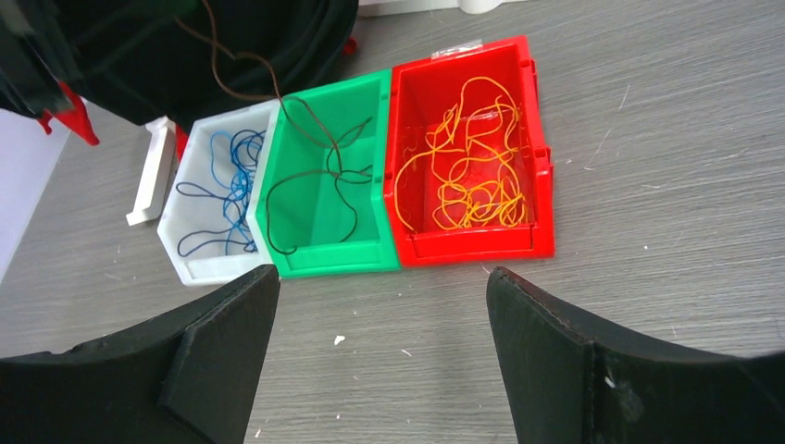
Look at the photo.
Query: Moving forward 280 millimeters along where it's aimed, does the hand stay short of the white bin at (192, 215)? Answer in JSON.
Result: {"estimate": false}
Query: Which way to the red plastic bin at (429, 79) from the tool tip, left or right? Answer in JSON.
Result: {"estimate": "right"}
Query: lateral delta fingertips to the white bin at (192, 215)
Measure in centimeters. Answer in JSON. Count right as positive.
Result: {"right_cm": -20.4}
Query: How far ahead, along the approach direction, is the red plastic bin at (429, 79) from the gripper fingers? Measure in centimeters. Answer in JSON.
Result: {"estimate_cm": 25.8}
